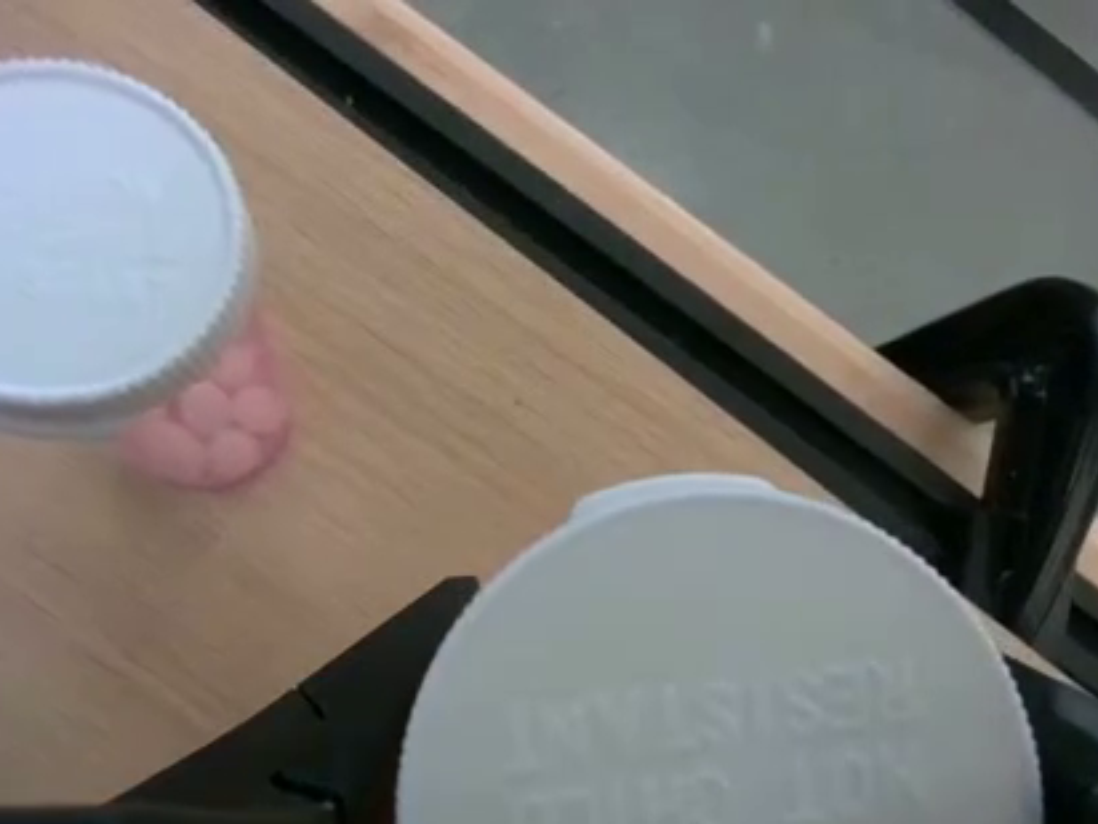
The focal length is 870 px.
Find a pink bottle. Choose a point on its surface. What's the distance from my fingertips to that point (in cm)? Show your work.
Where the fingertips would meet: pixel (667, 627), depth: about 10.9 cm
Pink bottle: pixel (54, 262), depth: about 6.0 cm
Ahead = object depth - fingertip depth = 6.0 - 10.9 = -4.9 cm
Right of the fingertips: about -4.7 cm
Down from the fingertips: about -3.4 cm
Distance = sqrt(ahead^2 + right^2 + down^2) = sqrt((-4.9)^2 + (-4.7)^2 + (-3.4)^2) = 7.6 cm
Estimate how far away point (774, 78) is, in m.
1.204
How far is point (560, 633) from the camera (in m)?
0.061
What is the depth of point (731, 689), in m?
0.061
